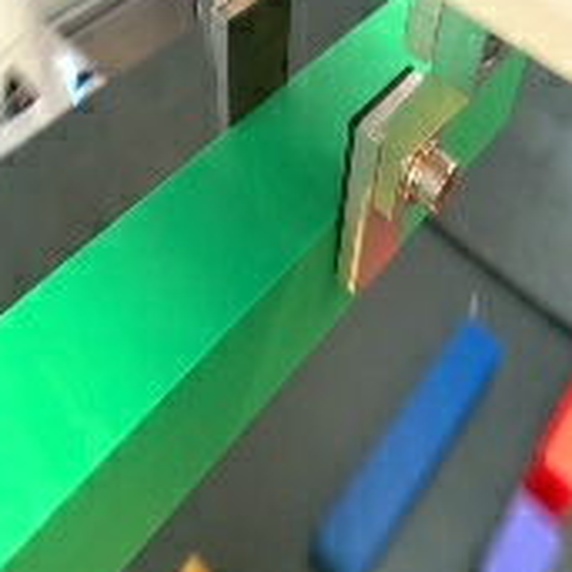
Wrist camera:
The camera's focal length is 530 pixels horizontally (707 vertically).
### Find out if point (x=81, y=416) is farther than 12 cm from the camera
(Y/N)
N

### Find out if point (x=536, y=486) is farther than 20 cm from the camera
(Y/N)
Y

### Find out if point (x=366, y=446) is farther than 19 cm from the camera
(Y/N)
Y

### Find out if point (x=379, y=523) is farther than 70 cm from the camera
(Y/N)
N

### Find out if point (x=413, y=91) is farther than 5 cm from the camera
(Y/N)
Y

